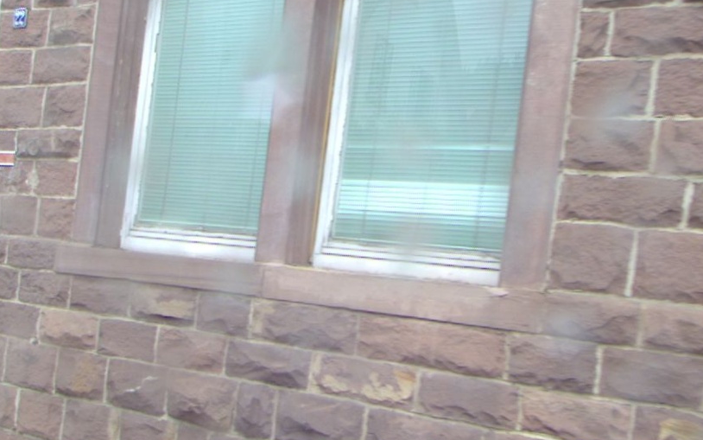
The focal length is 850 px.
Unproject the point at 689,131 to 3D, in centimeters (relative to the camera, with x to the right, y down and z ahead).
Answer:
(110, -27, 289)

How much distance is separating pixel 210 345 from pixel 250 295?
0.95 feet

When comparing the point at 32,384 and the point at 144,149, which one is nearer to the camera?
the point at 32,384

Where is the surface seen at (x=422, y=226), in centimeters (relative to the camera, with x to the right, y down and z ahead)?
(29, 3, 353)

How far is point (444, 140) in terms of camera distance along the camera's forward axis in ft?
11.6

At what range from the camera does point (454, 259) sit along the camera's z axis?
3.42 m

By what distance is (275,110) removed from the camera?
12.3 ft

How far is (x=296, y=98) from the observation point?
3.62 metres

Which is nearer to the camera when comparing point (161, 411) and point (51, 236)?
point (161, 411)

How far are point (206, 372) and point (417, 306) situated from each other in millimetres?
1000

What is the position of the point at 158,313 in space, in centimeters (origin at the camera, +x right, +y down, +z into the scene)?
(-86, 40, 376)

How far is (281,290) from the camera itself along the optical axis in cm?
348

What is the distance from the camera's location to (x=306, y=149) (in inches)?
142

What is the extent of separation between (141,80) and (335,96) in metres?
1.10

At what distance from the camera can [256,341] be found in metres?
3.51

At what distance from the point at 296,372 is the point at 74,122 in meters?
1.73

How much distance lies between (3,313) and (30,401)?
1.54 ft

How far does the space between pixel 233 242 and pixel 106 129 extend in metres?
0.83

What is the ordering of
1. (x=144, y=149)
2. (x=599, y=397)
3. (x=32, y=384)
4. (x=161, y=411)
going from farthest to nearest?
(x=144, y=149), (x=32, y=384), (x=161, y=411), (x=599, y=397)

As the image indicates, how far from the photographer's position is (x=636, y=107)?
117 inches

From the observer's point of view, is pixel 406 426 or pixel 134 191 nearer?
pixel 406 426

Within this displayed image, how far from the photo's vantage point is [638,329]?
284cm

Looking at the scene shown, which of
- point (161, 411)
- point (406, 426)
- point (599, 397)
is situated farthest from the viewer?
point (161, 411)
